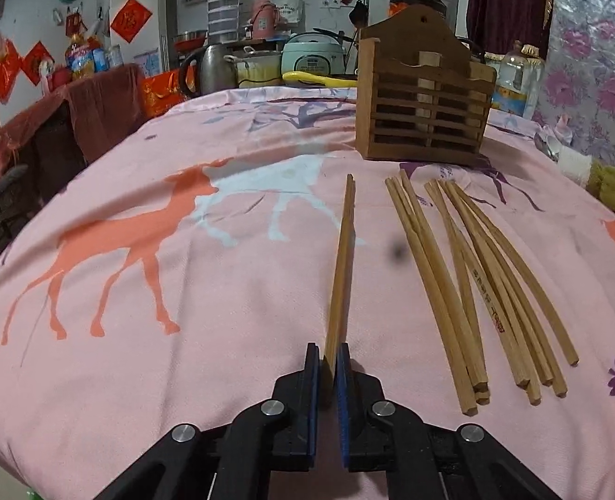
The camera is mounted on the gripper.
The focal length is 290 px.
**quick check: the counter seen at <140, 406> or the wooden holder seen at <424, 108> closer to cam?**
the counter

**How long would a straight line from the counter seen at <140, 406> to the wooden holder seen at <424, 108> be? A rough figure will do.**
335 millimeters

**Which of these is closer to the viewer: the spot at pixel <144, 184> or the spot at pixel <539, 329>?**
the spot at pixel <539, 329>

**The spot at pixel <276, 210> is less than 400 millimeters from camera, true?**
yes

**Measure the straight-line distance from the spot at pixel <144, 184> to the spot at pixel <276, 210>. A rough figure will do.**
150 millimeters

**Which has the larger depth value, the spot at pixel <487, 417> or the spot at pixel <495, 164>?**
the spot at pixel <495, 164>

